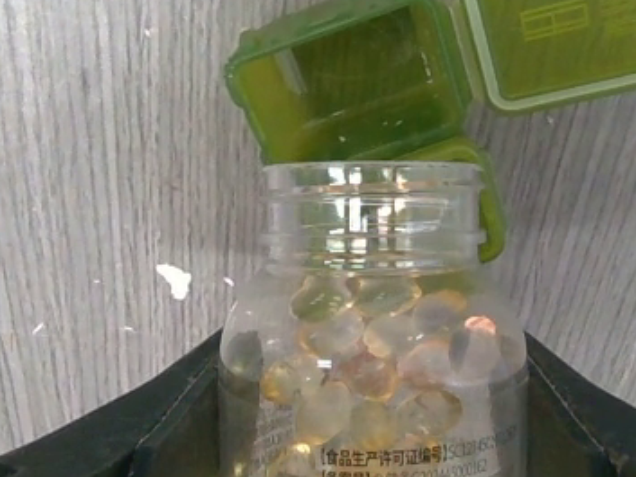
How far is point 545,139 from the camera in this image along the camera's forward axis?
0.513ft

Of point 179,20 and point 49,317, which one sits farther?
point 49,317

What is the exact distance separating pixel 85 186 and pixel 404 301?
88 mm

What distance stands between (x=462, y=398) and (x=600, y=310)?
0.331 feet

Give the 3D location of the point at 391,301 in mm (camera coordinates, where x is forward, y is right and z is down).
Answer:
(103, 11, 9)

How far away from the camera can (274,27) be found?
13.2 cm

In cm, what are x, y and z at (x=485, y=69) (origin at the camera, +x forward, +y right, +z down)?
(12.7, 3.0, -3.1)

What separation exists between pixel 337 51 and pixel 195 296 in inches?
2.81

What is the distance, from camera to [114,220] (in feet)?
0.54

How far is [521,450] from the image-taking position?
4.15 inches

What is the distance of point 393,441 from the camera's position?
0.317 feet

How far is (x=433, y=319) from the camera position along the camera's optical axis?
0.10 metres

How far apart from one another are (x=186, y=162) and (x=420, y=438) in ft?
0.28

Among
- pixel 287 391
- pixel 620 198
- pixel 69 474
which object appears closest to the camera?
pixel 69 474

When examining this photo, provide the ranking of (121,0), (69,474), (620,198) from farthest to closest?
(620,198) → (121,0) → (69,474)

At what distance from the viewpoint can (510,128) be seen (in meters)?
0.15

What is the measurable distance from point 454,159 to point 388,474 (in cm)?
6.2

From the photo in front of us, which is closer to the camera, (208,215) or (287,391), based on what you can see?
(287,391)

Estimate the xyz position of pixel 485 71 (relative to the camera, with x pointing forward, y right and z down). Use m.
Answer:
(0.127, 0.030, -0.030)

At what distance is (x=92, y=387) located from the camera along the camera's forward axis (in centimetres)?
19.3

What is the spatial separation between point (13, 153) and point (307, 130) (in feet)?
0.21

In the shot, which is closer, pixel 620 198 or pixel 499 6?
pixel 499 6

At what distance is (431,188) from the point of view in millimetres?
105
